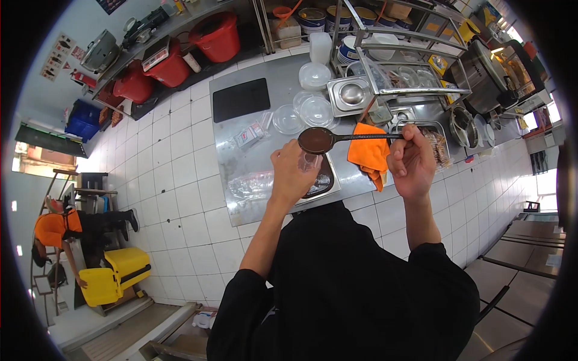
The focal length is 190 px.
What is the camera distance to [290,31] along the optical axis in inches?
54.55

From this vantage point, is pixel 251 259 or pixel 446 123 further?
pixel 446 123

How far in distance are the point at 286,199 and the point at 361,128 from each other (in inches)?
18.55

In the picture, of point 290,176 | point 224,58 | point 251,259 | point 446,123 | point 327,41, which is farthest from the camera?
point 224,58

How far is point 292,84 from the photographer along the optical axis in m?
0.711

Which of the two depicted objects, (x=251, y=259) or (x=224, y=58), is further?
(x=224, y=58)

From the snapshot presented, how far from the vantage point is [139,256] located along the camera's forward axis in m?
1.526

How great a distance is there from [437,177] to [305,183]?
1.907m

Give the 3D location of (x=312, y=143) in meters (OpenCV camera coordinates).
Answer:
(0.033, -0.057, 0.251)

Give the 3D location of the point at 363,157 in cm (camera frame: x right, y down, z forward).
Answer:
(28.0, -10.4, 64.2)

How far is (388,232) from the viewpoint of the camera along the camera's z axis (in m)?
1.447

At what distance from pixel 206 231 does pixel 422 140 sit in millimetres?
1739

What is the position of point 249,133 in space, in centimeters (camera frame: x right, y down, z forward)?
(-14.9, -20.1, 68.6)

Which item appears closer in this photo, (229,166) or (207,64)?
(229,166)

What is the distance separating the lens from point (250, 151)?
2.319 ft

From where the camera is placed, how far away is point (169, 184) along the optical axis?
165.9 centimetres

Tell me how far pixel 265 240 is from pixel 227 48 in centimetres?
186.5

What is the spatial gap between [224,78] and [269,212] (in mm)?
763

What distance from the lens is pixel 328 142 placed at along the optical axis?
25.0cm

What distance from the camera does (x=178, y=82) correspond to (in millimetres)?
1560

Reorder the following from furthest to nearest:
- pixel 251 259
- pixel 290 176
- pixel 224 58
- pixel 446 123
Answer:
pixel 224 58
pixel 446 123
pixel 251 259
pixel 290 176

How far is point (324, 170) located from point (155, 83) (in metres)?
2.140

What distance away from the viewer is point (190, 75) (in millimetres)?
1573
